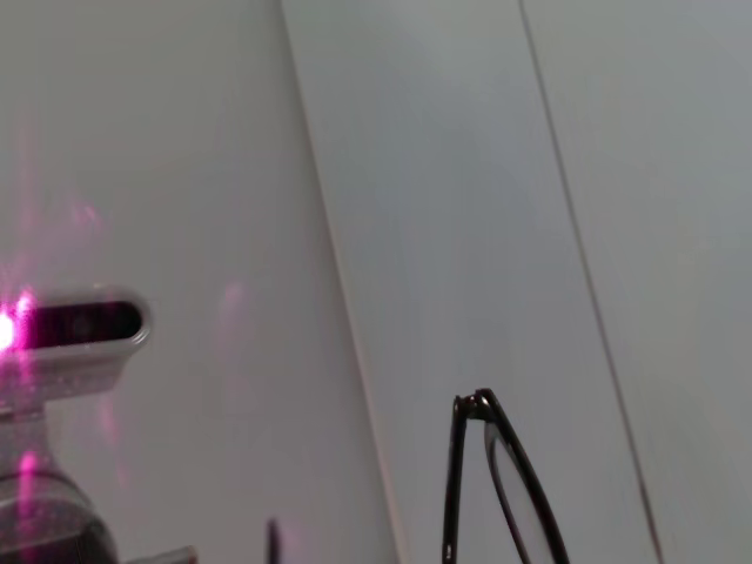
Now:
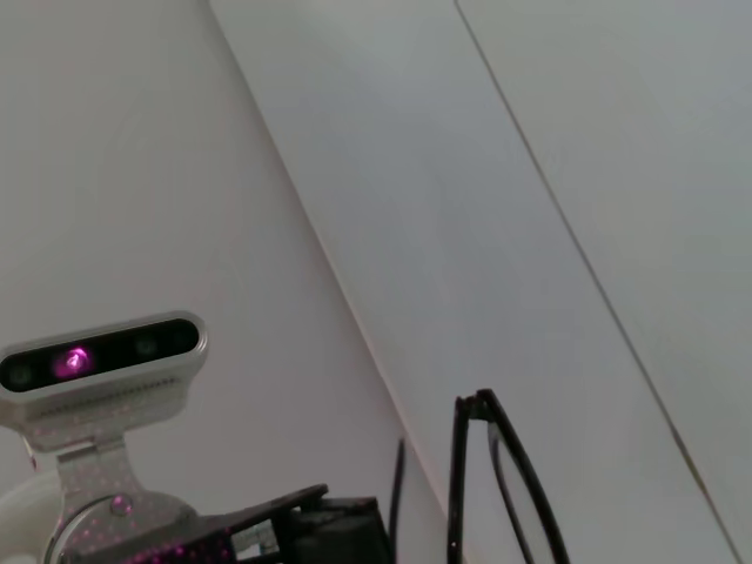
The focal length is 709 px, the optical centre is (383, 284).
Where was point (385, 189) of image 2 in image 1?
[395, 181]
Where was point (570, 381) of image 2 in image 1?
[536, 420]
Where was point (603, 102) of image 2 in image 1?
[641, 149]
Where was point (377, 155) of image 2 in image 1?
[395, 144]
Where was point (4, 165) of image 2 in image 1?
[8, 62]
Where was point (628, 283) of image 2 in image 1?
[620, 338]
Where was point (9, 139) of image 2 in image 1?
[20, 37]
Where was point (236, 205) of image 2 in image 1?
[239, 159]
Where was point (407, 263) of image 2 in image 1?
[398, 260]
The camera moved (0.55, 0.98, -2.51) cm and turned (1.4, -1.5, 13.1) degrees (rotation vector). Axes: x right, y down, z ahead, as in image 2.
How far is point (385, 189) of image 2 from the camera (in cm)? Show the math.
In image 1: (395, 181)
Lens distortion: small
Corrected for the turn = (395, 181) rotated by (-1.4, 1.5, -13.1) degrees = (392, 196)
Shift in x = 392 - 385 = 7 px, too small to triangulate
Estimated depth ~ 68.9 cm
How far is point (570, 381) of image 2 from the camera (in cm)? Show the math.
In image 1: (536, 420)
Lens distortion: small
Corrected for the turn = (536, 420) rotated by (-1.4, 1.5, -13.1) degrees = (585, 398)
Shift in y = 398 - 381 = 17 px
Pixels from centre = 398 - 284 = 114 px
Depth = (focal length * move down - pixels from centre * move ahead) / shift = (709 * 0.98 - 114 * (-2.51)) / 17 = (694.82 - (-286.14)) / 17 = 980.96 / 17 = 57.7 cm
